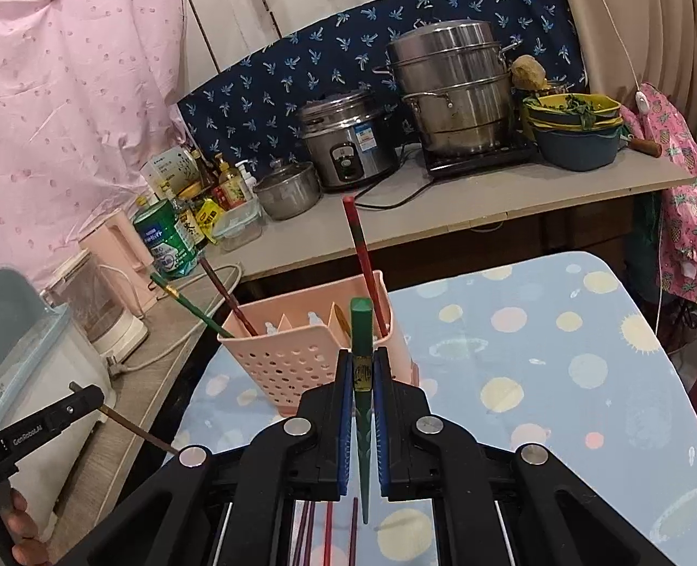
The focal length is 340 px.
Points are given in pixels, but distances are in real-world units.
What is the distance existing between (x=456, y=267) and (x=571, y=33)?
2.754 feet

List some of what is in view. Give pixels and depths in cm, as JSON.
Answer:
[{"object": "green chopstick", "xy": [362, 347], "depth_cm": 10.9}]

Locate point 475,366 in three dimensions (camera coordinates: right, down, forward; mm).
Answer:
(147, 98, 365)

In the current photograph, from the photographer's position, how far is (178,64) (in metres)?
0.988

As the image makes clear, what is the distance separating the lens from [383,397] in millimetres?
90

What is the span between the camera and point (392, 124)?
1.048 meters

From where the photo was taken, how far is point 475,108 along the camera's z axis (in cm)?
63.4

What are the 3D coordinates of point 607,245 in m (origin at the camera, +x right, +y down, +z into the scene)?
(0.657, -0.092, 0.672)

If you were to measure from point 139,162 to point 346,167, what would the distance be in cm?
73.5

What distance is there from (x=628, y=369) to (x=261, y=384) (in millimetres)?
420

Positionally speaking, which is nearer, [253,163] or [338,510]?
[338,510]

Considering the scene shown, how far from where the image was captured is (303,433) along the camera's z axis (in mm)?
73

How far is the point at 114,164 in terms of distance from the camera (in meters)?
0.816

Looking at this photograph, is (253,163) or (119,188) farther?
(253,163)

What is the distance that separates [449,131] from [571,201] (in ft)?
1.059

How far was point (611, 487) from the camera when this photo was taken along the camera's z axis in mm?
184

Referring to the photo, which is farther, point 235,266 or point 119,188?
point 119,188

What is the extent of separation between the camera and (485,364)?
0.362 metres
